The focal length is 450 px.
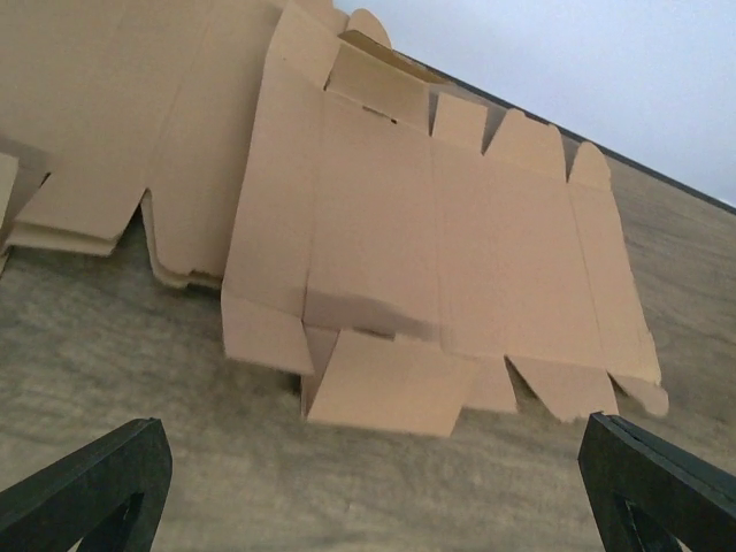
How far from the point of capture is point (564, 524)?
266 mm

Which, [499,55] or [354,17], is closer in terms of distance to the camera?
[354,17]

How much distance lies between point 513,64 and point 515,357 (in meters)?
0.27

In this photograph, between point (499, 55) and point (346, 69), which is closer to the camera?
point (346, 69)

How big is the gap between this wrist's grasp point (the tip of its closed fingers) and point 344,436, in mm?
154

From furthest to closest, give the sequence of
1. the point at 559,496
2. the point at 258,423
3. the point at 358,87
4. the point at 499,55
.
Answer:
the point at 499,55 → the point at 358,87 → the point at 559,496 → the point at 258,423

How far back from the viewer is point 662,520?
69 millimetres

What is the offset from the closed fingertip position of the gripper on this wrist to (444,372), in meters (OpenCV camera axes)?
(0.037, 0.013, 0.141)

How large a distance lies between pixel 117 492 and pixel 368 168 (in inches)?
10.68

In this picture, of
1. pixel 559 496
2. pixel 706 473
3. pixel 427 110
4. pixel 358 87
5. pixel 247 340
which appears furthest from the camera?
pixel 427 110

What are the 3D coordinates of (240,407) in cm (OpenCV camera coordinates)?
(-6.7, 6.5, 22.7)

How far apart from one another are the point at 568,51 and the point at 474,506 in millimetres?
372

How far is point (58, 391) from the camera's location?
201 millimetres

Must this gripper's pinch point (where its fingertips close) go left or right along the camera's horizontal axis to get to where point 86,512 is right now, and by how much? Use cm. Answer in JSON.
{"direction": "left", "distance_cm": 4.5}

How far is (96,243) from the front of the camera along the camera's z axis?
0.22 m

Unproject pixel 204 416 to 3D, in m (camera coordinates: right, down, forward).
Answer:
(-0.083, 0.067, 0.219)

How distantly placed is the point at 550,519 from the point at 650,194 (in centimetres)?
34.2

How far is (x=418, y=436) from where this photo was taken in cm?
25.6

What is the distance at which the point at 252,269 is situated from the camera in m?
0.24

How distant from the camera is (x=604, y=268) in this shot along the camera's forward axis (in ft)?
1.23

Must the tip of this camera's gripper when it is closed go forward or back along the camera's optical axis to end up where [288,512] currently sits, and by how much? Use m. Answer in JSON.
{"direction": "forward", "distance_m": 0.121}

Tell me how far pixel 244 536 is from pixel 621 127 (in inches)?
18.85

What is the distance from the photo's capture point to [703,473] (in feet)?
0.22

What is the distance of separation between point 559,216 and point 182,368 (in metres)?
0.32

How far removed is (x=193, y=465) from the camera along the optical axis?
209 millimetres

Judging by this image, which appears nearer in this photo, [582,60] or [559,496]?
[559,496]

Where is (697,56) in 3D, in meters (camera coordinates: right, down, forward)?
(0.276, -0.189, 0.378)
